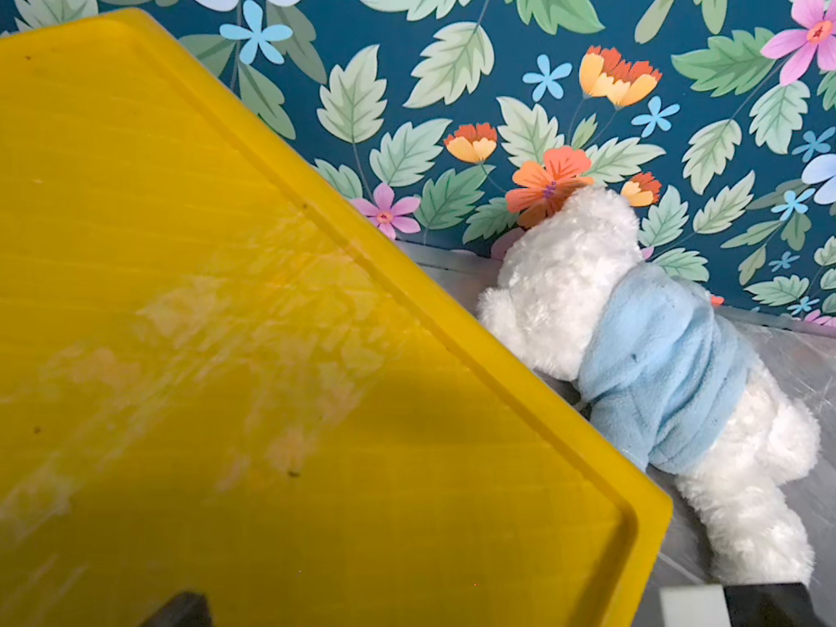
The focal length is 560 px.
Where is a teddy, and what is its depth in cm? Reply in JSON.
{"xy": [583, 309], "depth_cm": 37.9}
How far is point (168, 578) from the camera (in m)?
0.091
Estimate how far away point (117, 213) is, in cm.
12.0
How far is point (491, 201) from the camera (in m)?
0.463
